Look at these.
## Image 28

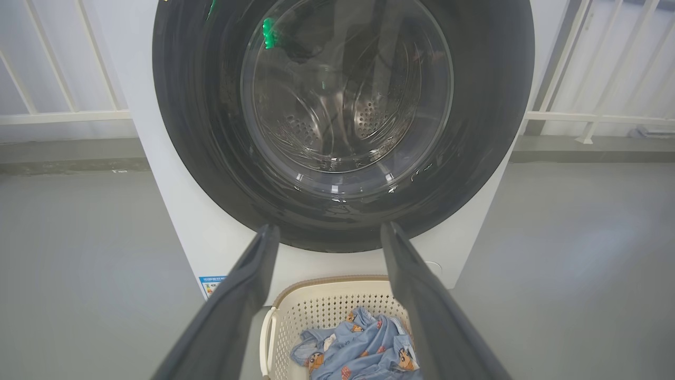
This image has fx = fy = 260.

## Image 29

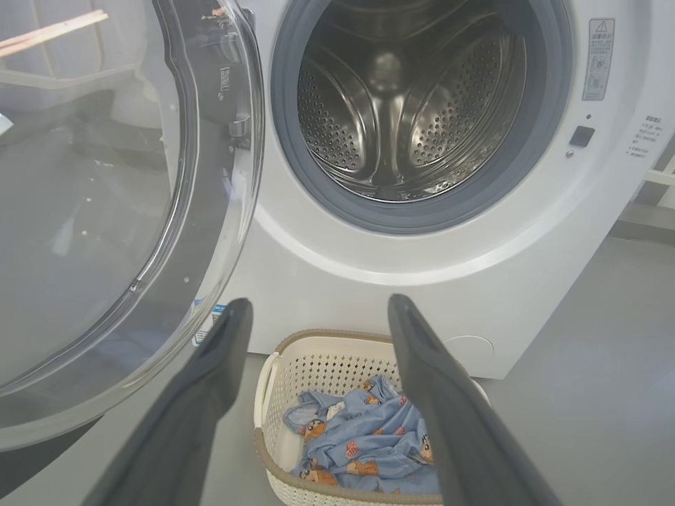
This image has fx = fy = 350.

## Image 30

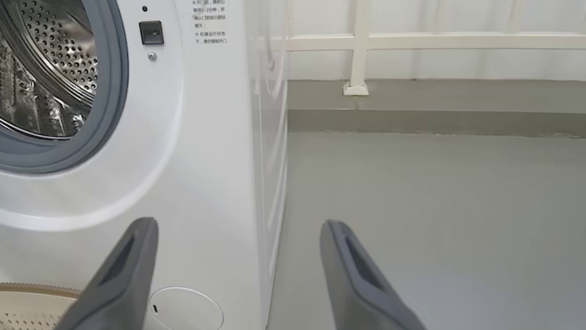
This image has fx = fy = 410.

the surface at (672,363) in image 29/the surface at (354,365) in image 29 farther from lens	the surface at (672,363) in image 29
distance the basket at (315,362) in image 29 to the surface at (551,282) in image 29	373 mm
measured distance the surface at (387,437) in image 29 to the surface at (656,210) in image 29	1524 mm
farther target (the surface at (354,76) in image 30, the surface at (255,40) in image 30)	the surface at (354,76) in image 30
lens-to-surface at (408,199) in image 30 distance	945 mm
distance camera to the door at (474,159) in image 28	392 mm
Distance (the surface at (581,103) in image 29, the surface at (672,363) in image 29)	753 mm
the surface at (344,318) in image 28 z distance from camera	568 mm
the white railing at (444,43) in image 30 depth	1179 mm
